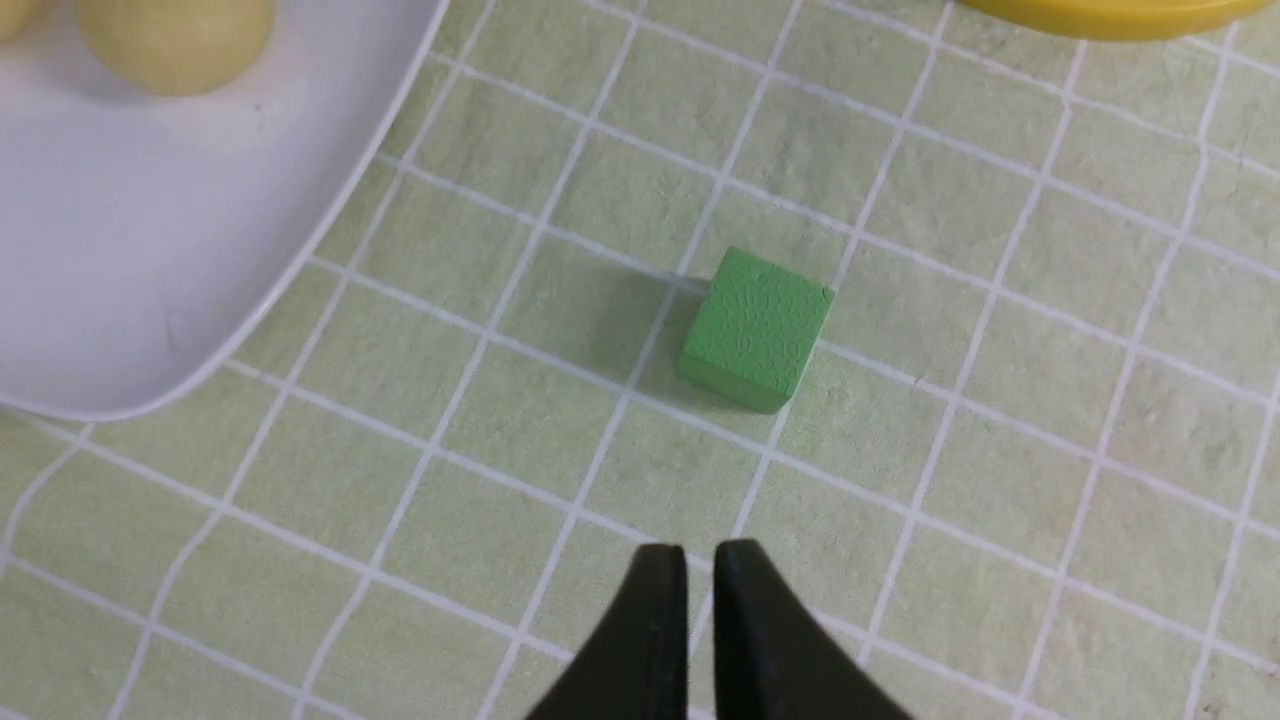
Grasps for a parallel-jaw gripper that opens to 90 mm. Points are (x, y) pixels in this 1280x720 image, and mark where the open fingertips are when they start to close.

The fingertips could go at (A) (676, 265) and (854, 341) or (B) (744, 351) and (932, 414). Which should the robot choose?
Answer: A

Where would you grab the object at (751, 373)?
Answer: [[665, 309], [830, 379]]

